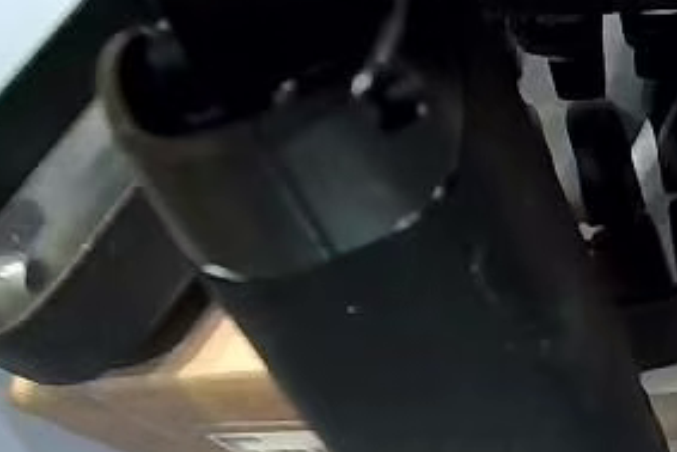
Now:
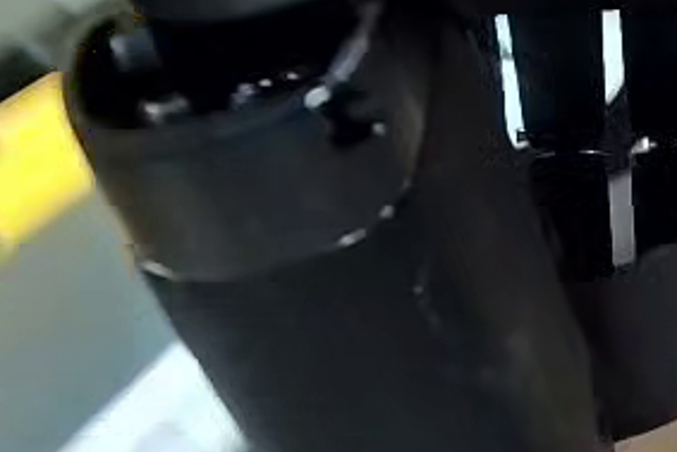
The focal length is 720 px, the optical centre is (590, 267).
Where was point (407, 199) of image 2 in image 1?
on the gripper
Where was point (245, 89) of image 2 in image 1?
on the gripper
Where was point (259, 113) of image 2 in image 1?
on the gripper
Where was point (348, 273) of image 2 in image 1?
on the gripper
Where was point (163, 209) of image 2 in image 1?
on the gripper
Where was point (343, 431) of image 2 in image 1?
on the gripper
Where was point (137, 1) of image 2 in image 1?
on the gripper
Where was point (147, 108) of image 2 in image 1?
on the gripper
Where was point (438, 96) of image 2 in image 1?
on the gripper
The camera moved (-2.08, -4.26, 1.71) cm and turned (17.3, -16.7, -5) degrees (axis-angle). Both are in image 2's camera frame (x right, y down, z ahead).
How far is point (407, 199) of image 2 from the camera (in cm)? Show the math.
Same point in image 1: it moves with the camera, so can't triangulate
Estimated depth ~ 5.4 cm
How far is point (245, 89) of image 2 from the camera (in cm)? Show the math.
Same point in image 1: it moves with the camera, so can't triangulate
Estimated depth ~ 5.4 cm
